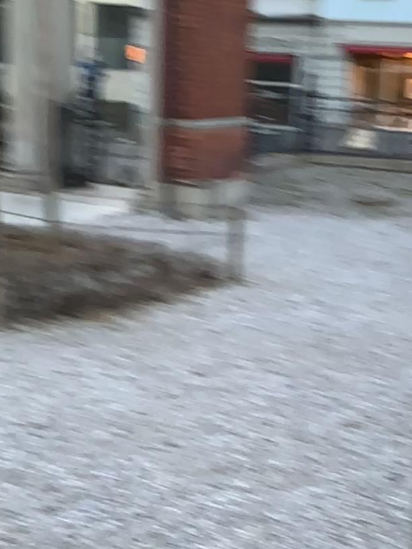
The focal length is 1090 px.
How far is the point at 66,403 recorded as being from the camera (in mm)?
5001

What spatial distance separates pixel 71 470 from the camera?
4.18 m

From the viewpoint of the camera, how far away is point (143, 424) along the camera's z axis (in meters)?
4.75

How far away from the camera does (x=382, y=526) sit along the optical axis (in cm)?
375
